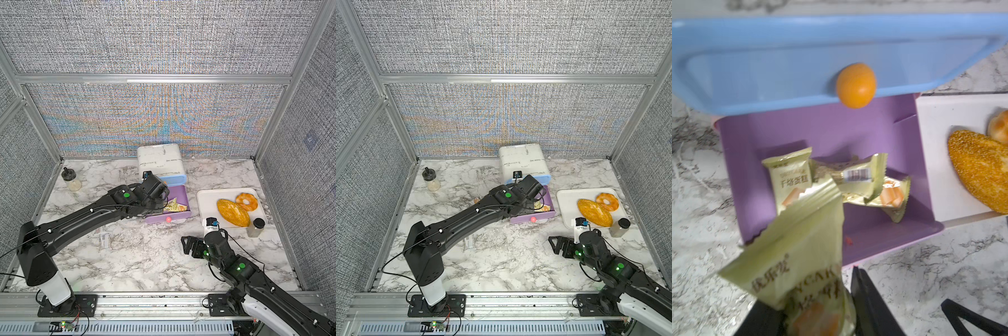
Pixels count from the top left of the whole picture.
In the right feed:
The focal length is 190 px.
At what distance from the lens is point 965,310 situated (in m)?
0.241

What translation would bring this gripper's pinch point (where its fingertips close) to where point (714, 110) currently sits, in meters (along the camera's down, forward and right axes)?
(-0.086, 0.015, -0.067)

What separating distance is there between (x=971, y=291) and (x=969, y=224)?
0.105 metres

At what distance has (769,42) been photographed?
0.073 meters

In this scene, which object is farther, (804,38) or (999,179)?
(999,179)

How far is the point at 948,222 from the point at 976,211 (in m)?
0.066

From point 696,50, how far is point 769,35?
2.8cm

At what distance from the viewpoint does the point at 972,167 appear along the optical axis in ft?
1.113

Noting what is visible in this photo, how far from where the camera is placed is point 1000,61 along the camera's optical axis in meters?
0.451

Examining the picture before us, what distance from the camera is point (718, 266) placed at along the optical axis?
22.9cm

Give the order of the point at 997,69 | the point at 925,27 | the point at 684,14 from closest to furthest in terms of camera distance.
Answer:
the point at 684,14 → the point at 925,27 → the point at 997,69

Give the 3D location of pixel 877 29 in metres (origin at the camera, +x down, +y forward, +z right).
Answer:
(-0.057, 0.087, 0.016)

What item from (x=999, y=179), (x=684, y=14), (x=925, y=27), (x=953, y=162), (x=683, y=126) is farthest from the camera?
(x=953, y=162)

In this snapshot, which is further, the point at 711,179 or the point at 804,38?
the point at 711,179

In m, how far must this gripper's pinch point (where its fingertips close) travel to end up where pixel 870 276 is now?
0.233

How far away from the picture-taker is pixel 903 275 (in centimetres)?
31.2

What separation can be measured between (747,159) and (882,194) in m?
0.148

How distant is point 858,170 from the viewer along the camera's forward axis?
0.631 feet

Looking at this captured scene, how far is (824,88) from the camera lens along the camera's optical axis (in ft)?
0.398

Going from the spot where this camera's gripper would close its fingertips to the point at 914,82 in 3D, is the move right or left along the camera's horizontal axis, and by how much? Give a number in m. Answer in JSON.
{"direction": "right", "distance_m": 0.068}

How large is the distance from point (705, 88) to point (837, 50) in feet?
0.222

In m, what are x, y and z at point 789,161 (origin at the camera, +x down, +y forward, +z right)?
(-0.006, 0.185, -0.051)

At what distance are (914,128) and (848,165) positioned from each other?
0.082 meters

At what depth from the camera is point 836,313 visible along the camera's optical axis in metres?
0.066

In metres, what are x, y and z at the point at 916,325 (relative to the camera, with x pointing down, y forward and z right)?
(0.231, 0.307, 0.117)

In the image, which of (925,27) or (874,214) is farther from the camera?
(874,214)

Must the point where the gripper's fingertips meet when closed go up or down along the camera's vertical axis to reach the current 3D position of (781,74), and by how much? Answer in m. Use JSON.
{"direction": "up", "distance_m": 0.098}
